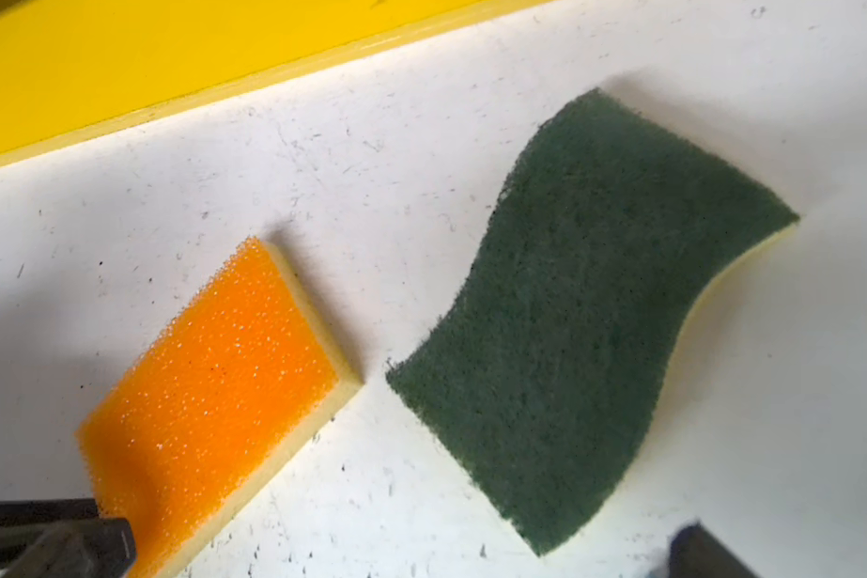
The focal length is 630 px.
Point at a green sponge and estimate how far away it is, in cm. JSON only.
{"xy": [627, 215], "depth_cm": 18.2}
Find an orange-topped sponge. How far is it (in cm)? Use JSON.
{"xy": [239, 380], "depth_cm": 23.8}
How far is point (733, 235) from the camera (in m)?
0.167
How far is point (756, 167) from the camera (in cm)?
19.0
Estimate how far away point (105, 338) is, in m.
0.308
